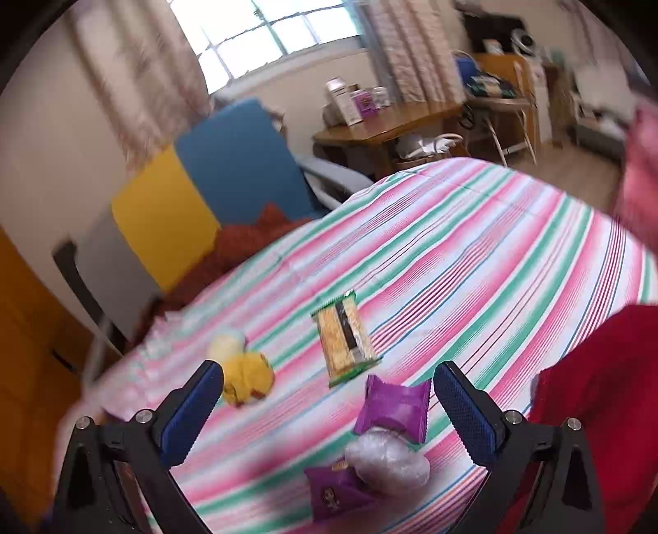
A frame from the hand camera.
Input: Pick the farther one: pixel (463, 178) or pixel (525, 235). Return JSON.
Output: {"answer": "pixel (463, 178)"}
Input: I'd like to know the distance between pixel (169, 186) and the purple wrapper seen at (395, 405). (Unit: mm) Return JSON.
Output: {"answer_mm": 1002}
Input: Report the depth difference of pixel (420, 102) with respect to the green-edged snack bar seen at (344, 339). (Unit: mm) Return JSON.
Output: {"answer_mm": 703}
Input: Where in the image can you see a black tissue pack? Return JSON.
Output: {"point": null}
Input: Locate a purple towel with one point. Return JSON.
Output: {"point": null}
